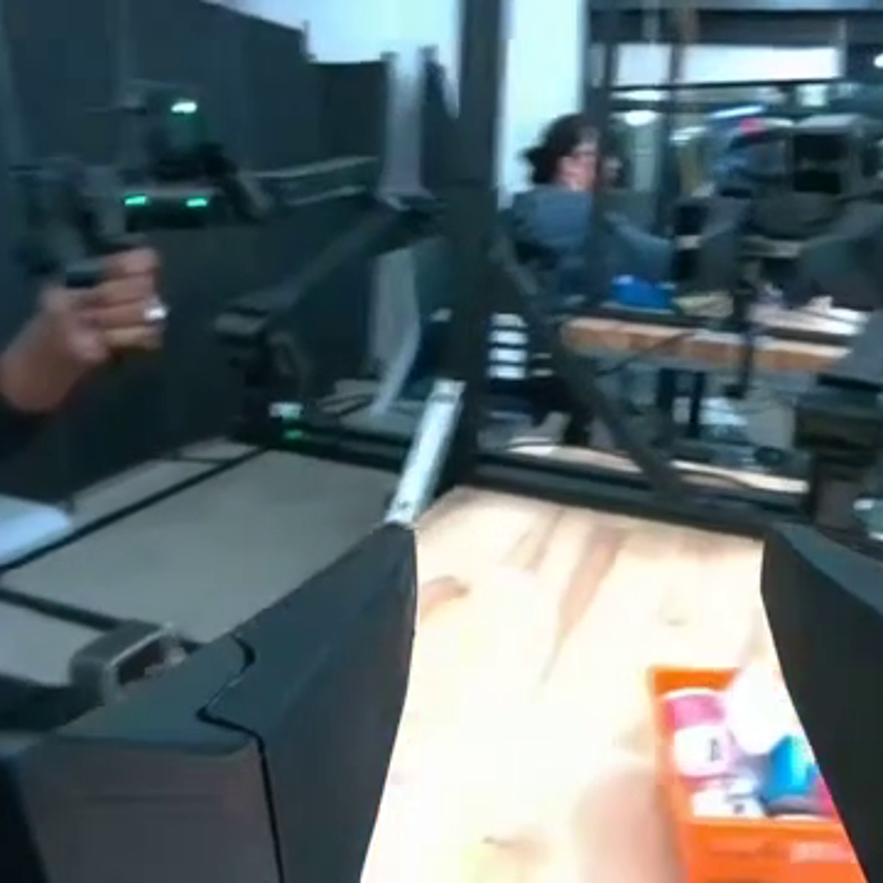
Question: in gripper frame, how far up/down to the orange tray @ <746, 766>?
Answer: 0.225 m down

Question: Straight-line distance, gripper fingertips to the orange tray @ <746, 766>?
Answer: 0.316 m

